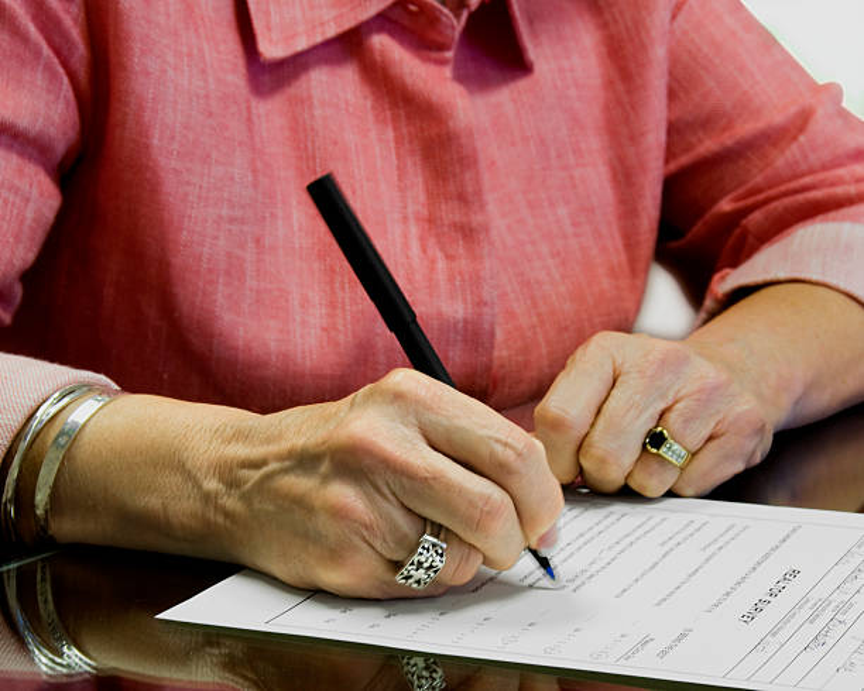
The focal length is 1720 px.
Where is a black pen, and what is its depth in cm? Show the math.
Pixel: (383, 289)
Opposite edges: (318, 179), (552, 580)
Size in the image = √((552 − 318)² + (580 − 179)²) = 464 px
Actual size ≈ 14.4 cm
Depth = focal length × actual size / size in the image = 1720 × 14.4 / 464 = 53.4 cm
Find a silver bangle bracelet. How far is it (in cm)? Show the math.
Pixel: (60, 454)
Opposite edges: (37, 537), (98, 389)
Size in the image = √((98 − 37)² + (537 − 389)²) = 160 px
Actual size ≈ 5.0 cm
Depth = focal length × actual size / size in the image = 1720 × 5.0 / 160 = 53.8 cm
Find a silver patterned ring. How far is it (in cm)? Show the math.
Pixel: (425, 559)
Opposite edges: (411, 587), (441, 526)
Size in the image = √((441 − 411)² + (587 − 526)²) = 68 px
Actual size ≈ 1.9 cm
Depth = focal length × actual size / size in the image = 1720 × 1.9 / 68 = 48.1 cm
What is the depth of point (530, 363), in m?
0.73
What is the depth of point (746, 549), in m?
0.52
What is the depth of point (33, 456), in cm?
53.2
